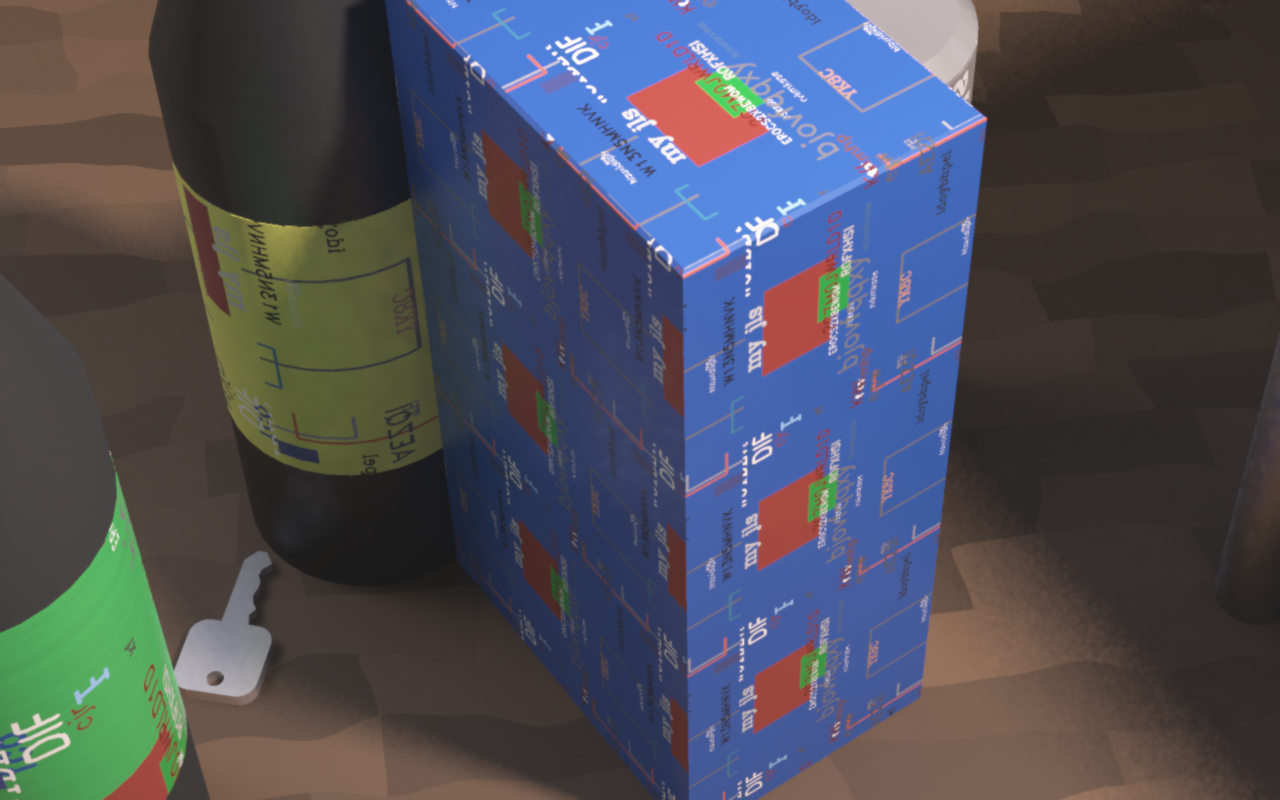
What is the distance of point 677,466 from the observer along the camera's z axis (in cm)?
41.9

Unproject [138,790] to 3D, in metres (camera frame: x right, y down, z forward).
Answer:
(-0.095, 0.074, 0.461)

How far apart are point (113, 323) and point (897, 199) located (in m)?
0.27

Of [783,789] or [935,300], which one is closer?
[935,300]

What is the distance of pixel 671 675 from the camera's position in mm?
470

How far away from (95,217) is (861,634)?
0.25m

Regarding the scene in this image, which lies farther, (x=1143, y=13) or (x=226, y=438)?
(x=1143, y=13)

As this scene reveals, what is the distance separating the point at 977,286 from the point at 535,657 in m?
0.15

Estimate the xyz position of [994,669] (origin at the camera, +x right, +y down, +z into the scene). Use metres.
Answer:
(0.078, 0.059, 0.536)

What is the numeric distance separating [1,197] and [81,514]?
0.840ft

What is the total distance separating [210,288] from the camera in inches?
19.64

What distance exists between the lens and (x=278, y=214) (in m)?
0.47

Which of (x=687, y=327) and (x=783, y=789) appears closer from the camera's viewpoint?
(x=687, y=327)

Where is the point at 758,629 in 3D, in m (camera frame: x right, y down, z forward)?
(0.023, 0.044, 0.468)

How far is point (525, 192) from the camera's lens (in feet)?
1.38

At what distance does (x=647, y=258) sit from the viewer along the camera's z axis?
15.32 inches

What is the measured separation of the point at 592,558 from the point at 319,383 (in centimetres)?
7.1

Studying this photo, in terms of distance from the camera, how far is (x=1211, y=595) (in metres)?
0.55

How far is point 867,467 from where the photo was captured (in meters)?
0.45

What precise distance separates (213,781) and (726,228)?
0.20 meters

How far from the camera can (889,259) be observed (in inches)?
16.25

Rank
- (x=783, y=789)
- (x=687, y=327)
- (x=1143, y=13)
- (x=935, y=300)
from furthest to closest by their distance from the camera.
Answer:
(x=1143, y=13), (x=783, y=789), (x=935, y=300), (x=687, y=327)

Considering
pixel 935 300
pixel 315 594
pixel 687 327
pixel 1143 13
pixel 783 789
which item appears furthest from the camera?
pixel 1143 13
